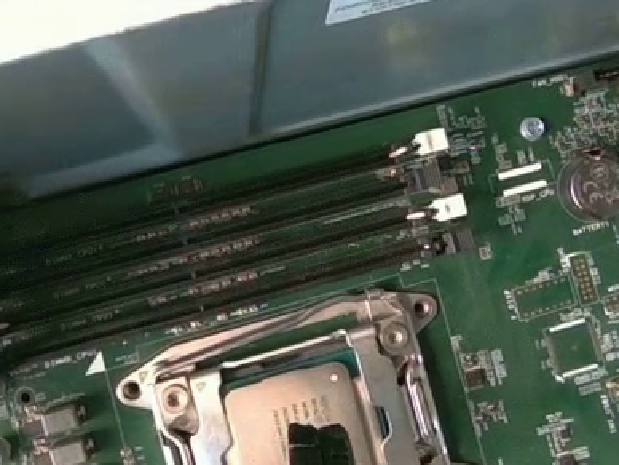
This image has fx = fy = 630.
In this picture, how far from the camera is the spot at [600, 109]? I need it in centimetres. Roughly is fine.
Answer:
Somewhere near 21 centimetres.
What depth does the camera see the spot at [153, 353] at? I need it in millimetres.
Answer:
That's 195 millimetres.
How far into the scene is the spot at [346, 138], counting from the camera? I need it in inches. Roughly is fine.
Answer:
The camera is 8 inches from the spot at [346, 138].
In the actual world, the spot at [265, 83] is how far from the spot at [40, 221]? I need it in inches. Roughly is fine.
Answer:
It's about 4 inches.
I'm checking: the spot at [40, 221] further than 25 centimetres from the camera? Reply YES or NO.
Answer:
NO
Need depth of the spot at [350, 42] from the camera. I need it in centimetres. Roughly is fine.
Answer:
It's 12 centimetres away.
